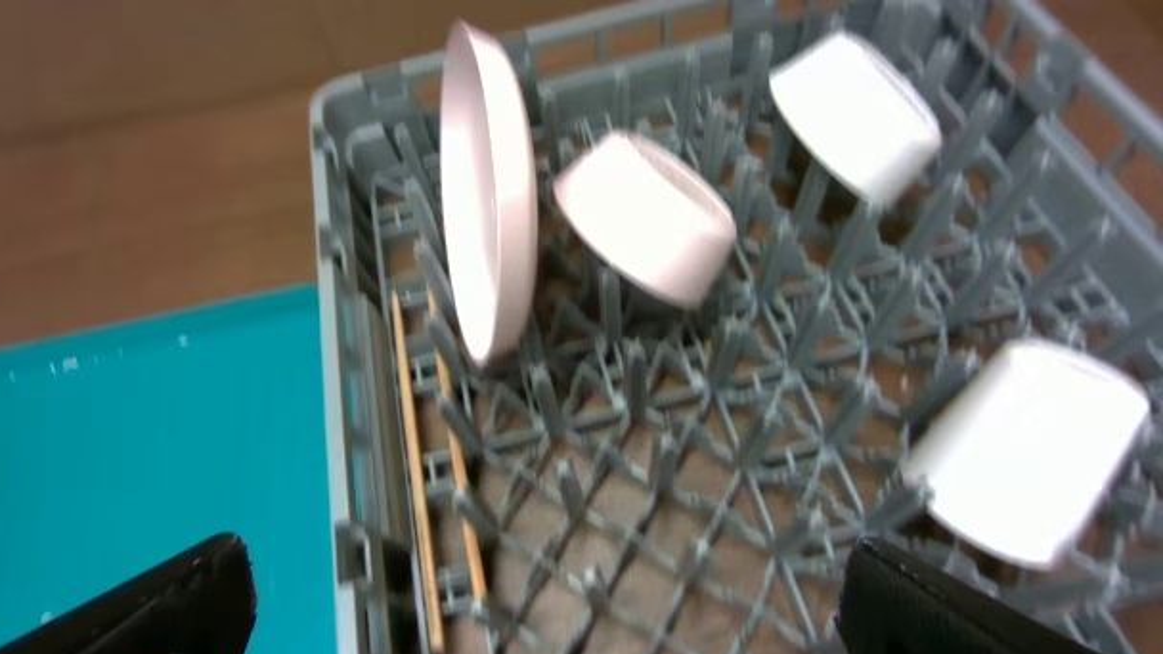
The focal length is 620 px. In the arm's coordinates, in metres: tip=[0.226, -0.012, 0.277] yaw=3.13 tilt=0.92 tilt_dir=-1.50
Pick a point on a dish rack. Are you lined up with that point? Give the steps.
Dish rack: pixel (592, 595)
Going straight down, the gripper lands at: (601, 643)
Gap right in the picture ≈ -0.004 m
Gap up in the picture ≈ 0.024 m
Picture right, in the arm's axes = (cos(yaw), sin(yaw)) = (cos(3.13), sin(3.13)) = (-1.000, 0.012)
Picture up, in the arm's axes = (-sin(yaw), cos(yaw)) = (-0.012, -1.000)
Move = gap right * picture right + gap up * picture up = -0.004 * (-1.000, 0.012) + 0.024 * (-0.012, -1.000) = (0.004, -0.024) m
Target = tip + move = (0.226, -0.012) + (0.004, -0.024) = (0.230, -0.036) m
Distance to move = sqrt(0.004^2 + (-0.024)^2) = 0.024 m
Lined up (within 0.02 m)? 0.024 >= 0.02, so no
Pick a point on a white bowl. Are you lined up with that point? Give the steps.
White bowl: pixel (647, 211)
Going straight down, the gripper lands at: (601, 643)
Gap right in the picture ≈ 0.036 m
Gap up in the picture ≈ 0.206 m
Picture right, in the arm's axes = (cos(yaw), sin(yaw)) = (cos(3.13), sin(3.13)) = (-1.000, 0.012)
Picture up, in the arm's axes = (-sin(yaw), cos(yaw)) = (-0.012, -1.000)
Move = gap right * picture right + gap up * picture up = 0.036 * (-1.000, 0.012) + 0.206 * (-0.012, -1.000) = (-0.038, -0.206) m
Target = tip + move = (0.226, -0.012) + (-0.038, -0.206) = (0.188, -0.218) m
Distance to move = sqrt((-0.038)^2 + (-0.206)^2) = 0.209 m
Lined up (within 0.02 m)? 0.209 >= 0.02, so no
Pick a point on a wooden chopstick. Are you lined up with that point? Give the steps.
Wooden chopstick: pixel (400, 326)
Going straight down, the gripper lands at: (601, 643)
Gap right in the picture ≈ -0.134 m
Gap up in the picture ≈ 0.203 m
Picture right, in the arm's axes = (cos(yaw), sin(yaw)) = (cos(3.13), sin(3.13)) = (-1.000, 0.012)
Picture up, in the arm's axes = (-sin(yaw), cos(yaw)) = (-0.012, -1.000)
Move = gap right * picture right + gap up * picture up = -0.134 * (-1.000, 0.012) + 0.203 * (-0.012, -1.000) = (0.132, -0.205) m
Target = tip + move = (0.226, -0.012) + (0.132, -0.205) = (0.358, -0.217) m
Distance to move = sqrt(0.132^2 + (-0.205)^2) = 0.244 m
Lined up (within 0.02 m)? 0.244 >= 0.02, so no
